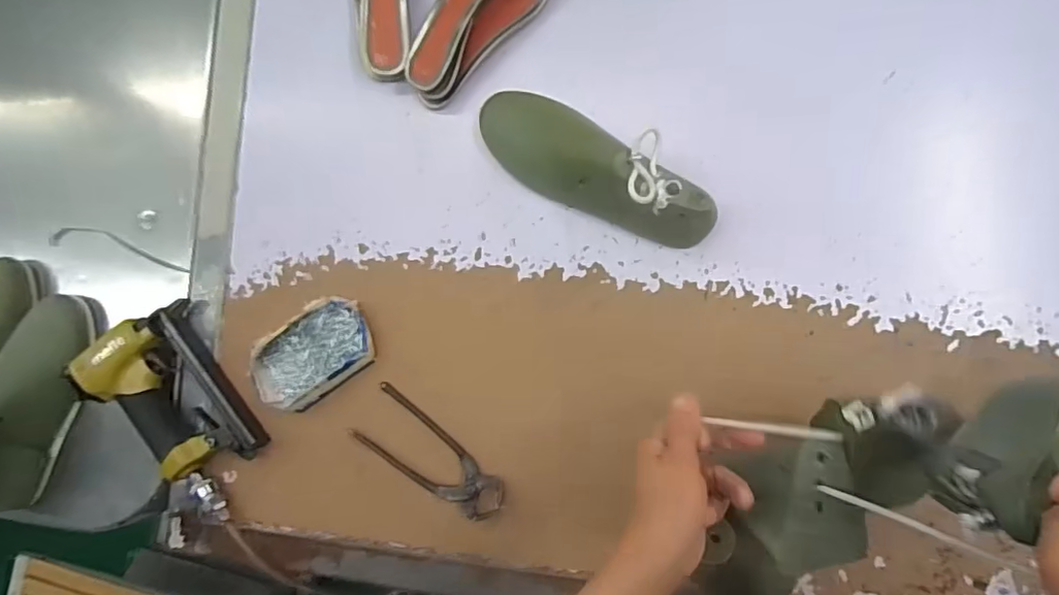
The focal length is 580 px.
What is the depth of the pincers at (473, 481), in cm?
59.3
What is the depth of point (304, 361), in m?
0.599
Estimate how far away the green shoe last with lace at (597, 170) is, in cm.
53.6
